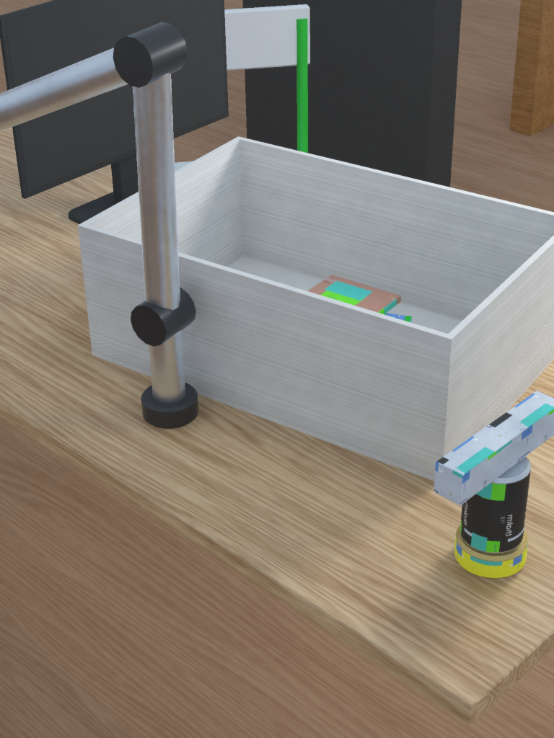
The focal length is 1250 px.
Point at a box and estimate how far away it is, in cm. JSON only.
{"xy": [495, 449], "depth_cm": 137.2}
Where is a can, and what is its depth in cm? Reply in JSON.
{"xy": [498, 512], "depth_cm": 141.8}
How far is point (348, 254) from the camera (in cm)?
204.6
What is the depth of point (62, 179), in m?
2.181
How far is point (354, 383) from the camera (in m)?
1.634
